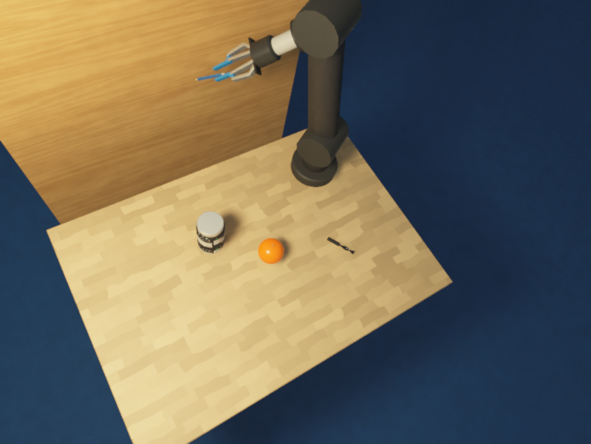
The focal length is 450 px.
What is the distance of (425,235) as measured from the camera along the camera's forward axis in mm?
2248

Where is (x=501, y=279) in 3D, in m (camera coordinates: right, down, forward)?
(1.017, 0.282, 2.206)

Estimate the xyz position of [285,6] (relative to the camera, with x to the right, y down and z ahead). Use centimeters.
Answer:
(-2.6, -57.0, 118.4)

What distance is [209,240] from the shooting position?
3.310 ft

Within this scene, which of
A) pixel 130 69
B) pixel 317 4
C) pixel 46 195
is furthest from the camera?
pixel 46 195

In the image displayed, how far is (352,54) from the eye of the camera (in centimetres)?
273.4

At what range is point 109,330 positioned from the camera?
38.27 inches

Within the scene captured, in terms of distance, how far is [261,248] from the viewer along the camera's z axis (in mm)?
1058

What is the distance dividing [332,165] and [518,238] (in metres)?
1.558

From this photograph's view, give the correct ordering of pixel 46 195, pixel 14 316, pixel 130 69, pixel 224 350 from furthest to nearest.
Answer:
pixel 14 316, pixel 46 195, pixel 130 69, pixel 224 350

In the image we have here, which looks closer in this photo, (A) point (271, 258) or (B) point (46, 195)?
(A) point (271, 258)

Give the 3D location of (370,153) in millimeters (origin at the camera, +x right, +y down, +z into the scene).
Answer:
(406, -370, 2422)

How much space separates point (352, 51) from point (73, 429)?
95.03 inches

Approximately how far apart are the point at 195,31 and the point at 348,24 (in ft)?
1.494

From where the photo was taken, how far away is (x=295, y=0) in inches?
46.68

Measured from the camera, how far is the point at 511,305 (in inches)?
84.70

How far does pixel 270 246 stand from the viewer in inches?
41.46

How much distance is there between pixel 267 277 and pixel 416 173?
1.561 metres

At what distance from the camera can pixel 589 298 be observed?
7.330 feet

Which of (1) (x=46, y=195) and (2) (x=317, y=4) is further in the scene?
(1) (x=46, y=195)

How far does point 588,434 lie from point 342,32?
6.767ft

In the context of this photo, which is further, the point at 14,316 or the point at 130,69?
the point at 14,316

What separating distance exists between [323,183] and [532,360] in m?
1.507
